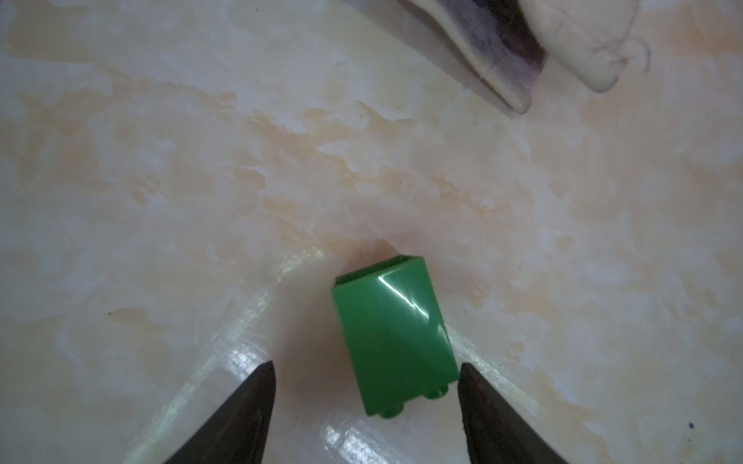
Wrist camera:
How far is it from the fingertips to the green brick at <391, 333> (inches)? 0.9 inches away.
